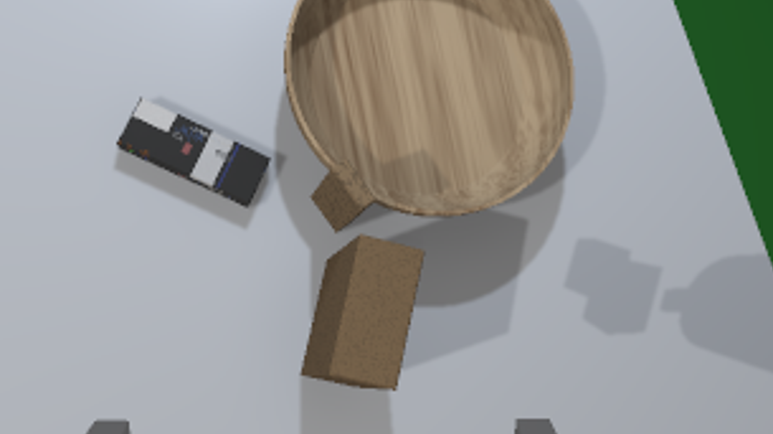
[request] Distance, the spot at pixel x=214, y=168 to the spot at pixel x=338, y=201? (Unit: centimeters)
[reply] 6.2
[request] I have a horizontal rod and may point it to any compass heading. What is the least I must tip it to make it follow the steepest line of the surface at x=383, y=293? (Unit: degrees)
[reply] 0
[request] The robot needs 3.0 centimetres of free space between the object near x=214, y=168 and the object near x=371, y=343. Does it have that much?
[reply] Yep.
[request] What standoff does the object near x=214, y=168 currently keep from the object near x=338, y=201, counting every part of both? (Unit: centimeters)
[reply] 2.4
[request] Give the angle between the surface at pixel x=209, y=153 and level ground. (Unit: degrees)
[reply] 0
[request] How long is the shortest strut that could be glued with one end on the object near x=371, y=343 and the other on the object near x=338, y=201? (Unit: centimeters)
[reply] 1.4
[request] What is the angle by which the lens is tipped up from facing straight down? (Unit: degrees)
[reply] 17
